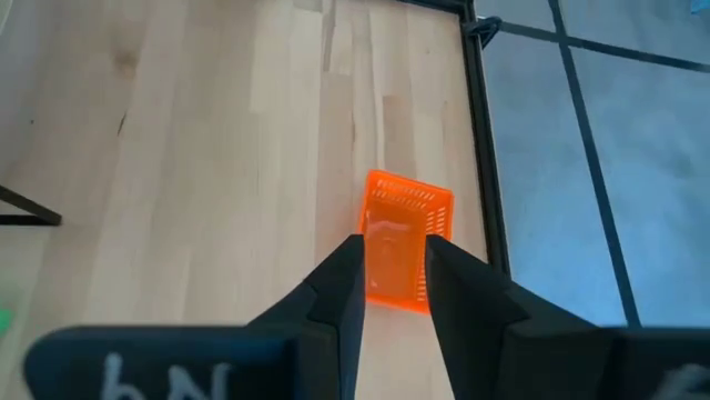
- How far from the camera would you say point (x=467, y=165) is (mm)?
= 542
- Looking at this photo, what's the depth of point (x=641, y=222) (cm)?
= 180.7
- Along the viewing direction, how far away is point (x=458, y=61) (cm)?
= 60.4
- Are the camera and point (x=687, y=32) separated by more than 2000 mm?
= Yes.
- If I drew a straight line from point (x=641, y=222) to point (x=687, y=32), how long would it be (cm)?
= 168.4
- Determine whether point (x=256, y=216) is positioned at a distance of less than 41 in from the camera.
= Yes.
